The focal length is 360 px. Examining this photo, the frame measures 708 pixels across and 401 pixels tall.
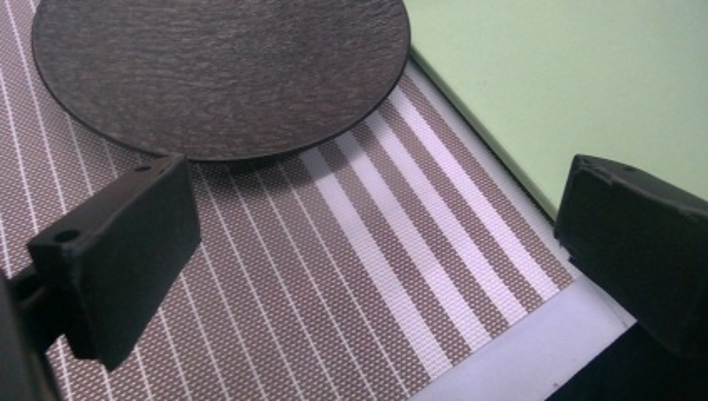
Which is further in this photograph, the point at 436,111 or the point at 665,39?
the point at 665,39

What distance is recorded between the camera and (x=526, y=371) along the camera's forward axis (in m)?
0.159

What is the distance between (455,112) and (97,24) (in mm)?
218

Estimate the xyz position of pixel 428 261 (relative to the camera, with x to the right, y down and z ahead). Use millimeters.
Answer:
(37, 30, 176)

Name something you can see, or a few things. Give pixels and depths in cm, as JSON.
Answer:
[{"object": "plate", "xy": [222, 71], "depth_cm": 20.8}, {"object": "tray", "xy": [568, 76], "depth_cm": 24.8}]

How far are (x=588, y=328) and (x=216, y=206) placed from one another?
0.189m

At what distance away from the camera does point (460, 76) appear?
232 mm

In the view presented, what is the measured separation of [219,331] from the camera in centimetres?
15.1

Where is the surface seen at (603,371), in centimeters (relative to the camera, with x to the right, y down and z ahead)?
(11.5, 7.8, 16.3)

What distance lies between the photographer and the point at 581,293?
17.9 cm

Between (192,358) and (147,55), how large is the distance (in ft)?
0.547

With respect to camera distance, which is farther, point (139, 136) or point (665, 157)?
point (665, 157)

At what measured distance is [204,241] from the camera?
168 mm

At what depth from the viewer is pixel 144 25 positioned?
0.711 feet

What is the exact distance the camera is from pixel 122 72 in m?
0.194

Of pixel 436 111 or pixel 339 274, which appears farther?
pixel 436 111

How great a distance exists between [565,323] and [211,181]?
186 mm

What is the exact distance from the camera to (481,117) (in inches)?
8.50
